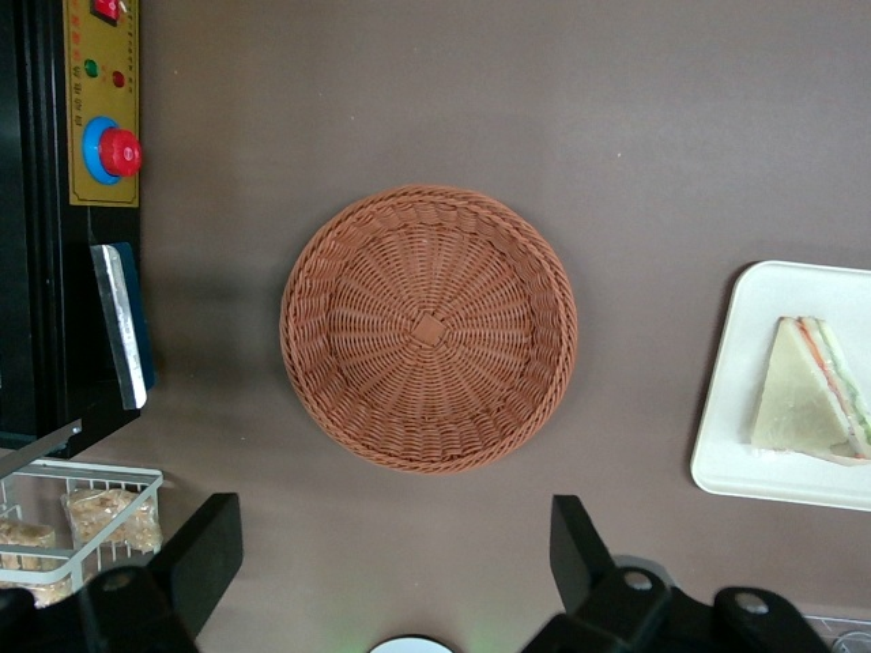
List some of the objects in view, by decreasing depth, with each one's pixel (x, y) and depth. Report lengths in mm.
white wire basket: [31, 494], 652 mm
packaged bread: [90, 510], 599 mm
white rectangular plate: [724, 461], 591 mm
round brown wicker basket: [425, 329], 559 mm
triangular sandwich: [811, 403], 536 mm
black machine: [71, 154], 440 mm

